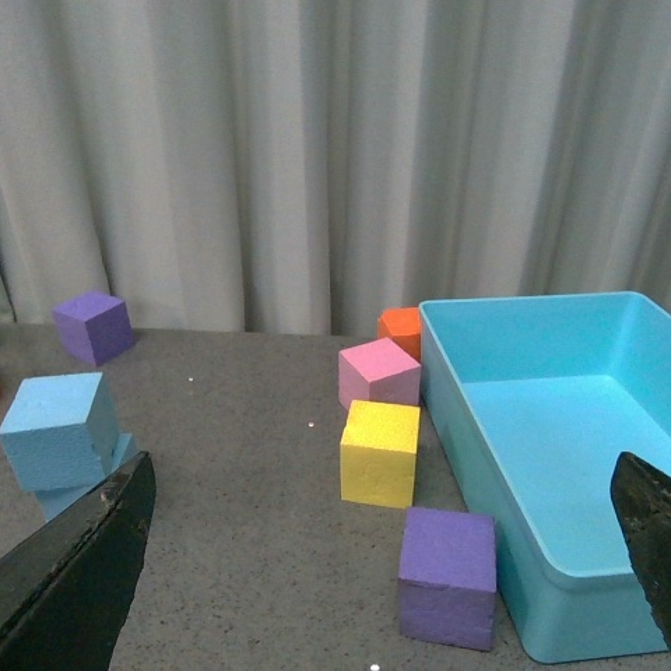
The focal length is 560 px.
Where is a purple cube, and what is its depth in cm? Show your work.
Pixel: (448, 552)
Edges: (443, 644), (452, 511)
Apparent size = sqrt((452 - 443)**2 + (644 - 511)**2) = 133 px
Physical size ~ 8.3 cm
Depth = focal length * physical size / apparent size = 560 * 8.3 / 133 = 34.9 cm
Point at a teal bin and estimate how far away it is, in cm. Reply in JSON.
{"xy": [544, 385], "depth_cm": 60.9}
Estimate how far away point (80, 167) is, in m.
0.63
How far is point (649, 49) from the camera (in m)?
0.56
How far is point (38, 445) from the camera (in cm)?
38.2
